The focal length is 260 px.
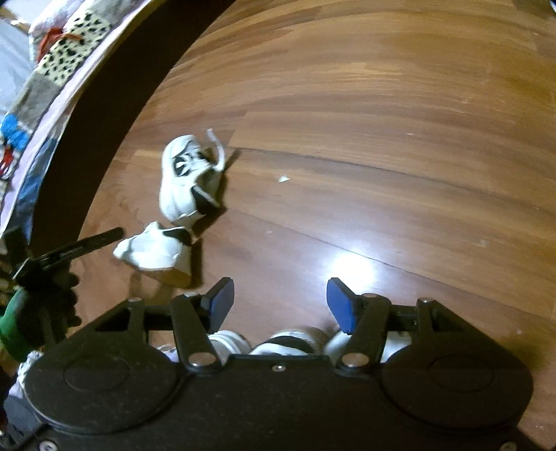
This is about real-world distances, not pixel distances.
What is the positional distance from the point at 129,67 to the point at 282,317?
3.264ft

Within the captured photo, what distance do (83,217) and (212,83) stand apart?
67.4cm

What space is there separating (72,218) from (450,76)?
1.095 m

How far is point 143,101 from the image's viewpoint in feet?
2.639

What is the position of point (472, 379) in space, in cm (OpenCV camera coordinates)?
(4.4, 3.5, 3.9)

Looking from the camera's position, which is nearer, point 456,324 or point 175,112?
point 456,324

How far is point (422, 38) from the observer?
278 millimetres

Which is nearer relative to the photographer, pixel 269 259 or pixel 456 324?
pixel 456 324

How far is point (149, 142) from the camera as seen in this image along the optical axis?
0.607m

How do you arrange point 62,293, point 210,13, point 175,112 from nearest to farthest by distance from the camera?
point 62,293 → point 175,112 → point 210,13

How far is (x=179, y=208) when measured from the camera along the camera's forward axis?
1.071 feet

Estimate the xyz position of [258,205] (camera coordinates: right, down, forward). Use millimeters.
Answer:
(-28, -27, 323)

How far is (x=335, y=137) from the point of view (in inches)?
11.69

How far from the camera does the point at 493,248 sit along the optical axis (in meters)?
0.169

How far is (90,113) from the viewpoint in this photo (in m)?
0.661

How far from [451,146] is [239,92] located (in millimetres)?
390

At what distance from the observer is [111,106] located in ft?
2.342
